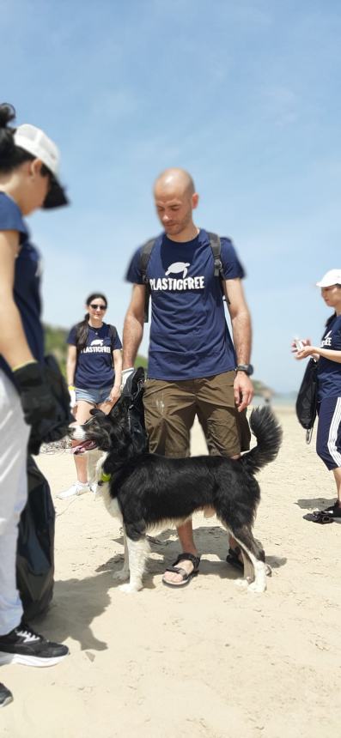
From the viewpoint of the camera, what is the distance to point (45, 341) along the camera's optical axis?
2.76 meters

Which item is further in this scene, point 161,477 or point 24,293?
point 161,477

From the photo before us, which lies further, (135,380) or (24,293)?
(135,380)

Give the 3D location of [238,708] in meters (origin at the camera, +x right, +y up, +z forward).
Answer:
(0.30, -1.50, 2.59)

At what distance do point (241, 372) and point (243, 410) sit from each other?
297 mm

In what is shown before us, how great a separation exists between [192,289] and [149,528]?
165cm

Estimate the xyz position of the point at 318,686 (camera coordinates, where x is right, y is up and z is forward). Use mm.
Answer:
(701, -1510, 2777)

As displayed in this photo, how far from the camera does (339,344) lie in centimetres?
569

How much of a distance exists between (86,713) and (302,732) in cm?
92

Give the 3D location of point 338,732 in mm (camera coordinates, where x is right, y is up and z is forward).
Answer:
(712, -1539, 2477)

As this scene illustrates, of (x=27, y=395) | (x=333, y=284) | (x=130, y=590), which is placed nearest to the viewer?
(x=27, y=395)

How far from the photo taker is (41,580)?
10.4 ft

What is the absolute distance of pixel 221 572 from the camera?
419 cm

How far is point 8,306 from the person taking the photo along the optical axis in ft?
7.52

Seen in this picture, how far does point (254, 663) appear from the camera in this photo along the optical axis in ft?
9.60

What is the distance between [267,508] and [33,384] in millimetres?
4292

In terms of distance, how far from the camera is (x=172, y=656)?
9.71ft

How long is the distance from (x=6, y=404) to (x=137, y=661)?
1.48 metres

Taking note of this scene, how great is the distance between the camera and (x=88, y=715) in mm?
2492

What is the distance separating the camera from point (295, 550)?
4.75m

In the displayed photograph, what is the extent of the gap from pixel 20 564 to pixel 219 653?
113cm

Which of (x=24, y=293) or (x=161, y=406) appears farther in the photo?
(x=161, y=406)

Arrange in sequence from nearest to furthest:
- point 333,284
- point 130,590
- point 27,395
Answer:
1. point 27,395
2. point 130,590
3. point 333,284
